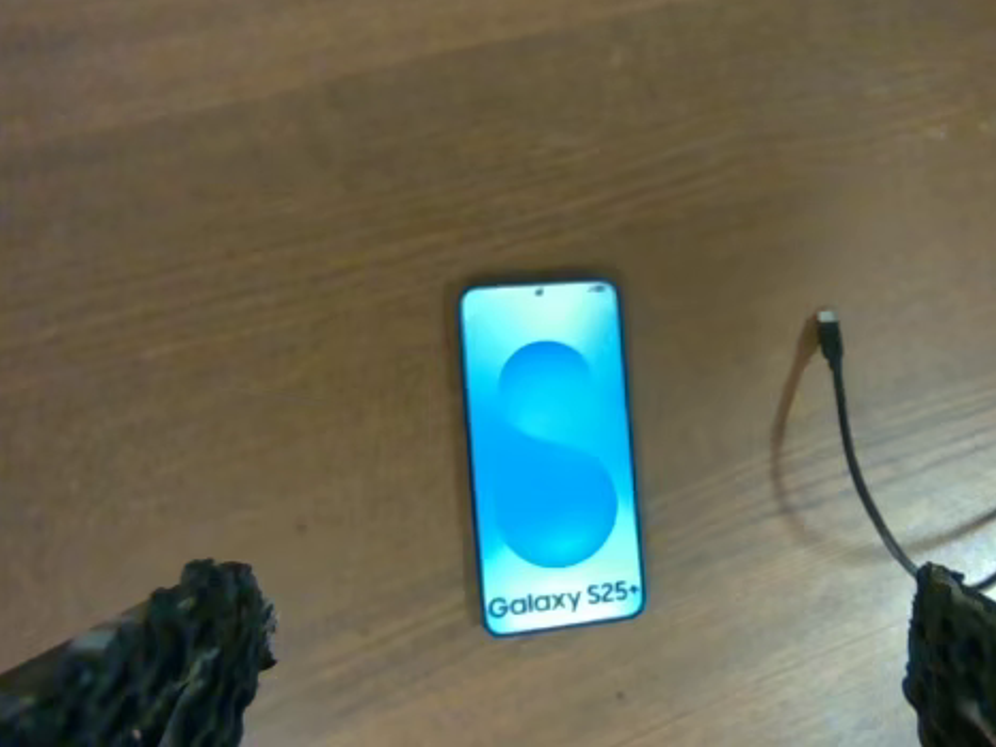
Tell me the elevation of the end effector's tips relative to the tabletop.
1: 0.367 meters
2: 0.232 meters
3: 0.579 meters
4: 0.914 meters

2

